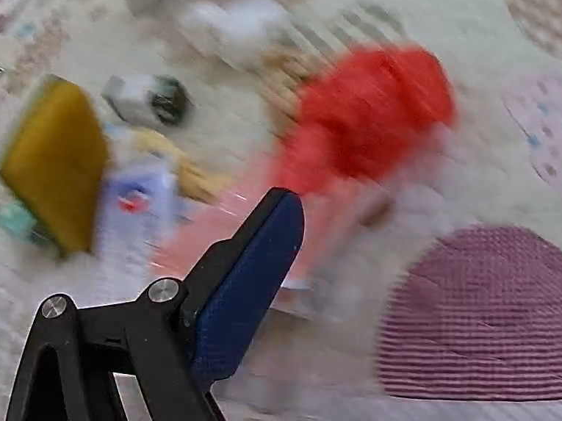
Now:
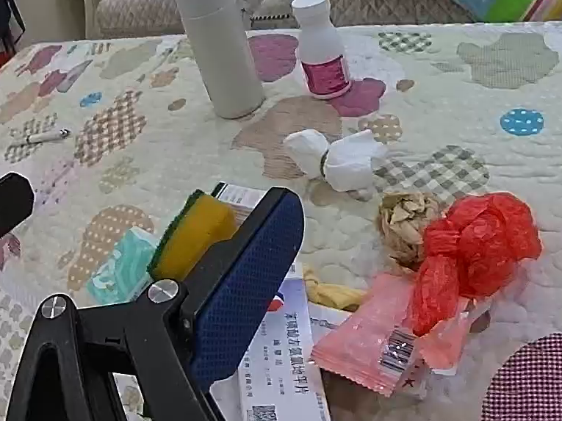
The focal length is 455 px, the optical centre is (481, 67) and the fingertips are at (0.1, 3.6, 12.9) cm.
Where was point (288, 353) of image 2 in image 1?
[143, 260]
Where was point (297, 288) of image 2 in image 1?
[165, 182]
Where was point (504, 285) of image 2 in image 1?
[406, 162]
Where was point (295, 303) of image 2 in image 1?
[162, 201]
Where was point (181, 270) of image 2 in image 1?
[27, 170]
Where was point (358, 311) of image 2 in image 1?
[219, 201]
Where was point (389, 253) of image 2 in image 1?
[274, 130]
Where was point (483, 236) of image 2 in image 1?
[370, 97]
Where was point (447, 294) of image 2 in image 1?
[320, 173]
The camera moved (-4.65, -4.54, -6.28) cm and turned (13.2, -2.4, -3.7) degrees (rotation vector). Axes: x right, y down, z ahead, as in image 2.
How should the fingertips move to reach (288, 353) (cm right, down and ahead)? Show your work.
Match in image 1: (143, 260)
Lens distortion: too large to triangulate
Estimated depth ≈ 19.7 cm
Right of the camera ≈ -10.6 cm
Down from the camera ≈ 15.7 cm
From the fingertips = (right, down, depth) - fingertips = (-10.6, 15.7, 19.7) - (0.1, 3.6, 12.9) = (-10.7, 12.1, 6.8) cm
If I closed now, would that point be between the fingertips? no
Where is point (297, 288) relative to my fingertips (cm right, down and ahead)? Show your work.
Match in image 1: (165, 182)
Lens distortion: too large to triangulate
Estimated depth ≈ 24.1 cm
Right of the camera ≈ -11.4 cm
Down from the camera ≈ 13.6 cm
From the fingertips = (right, down, depth) - fingertips = (-11.4, 13.6, 24.1) - (0.1, 3.6, 12.9) = (-11.5, 10.0, 11.2) cm
If I closed now, would that point be between the fingertips? no
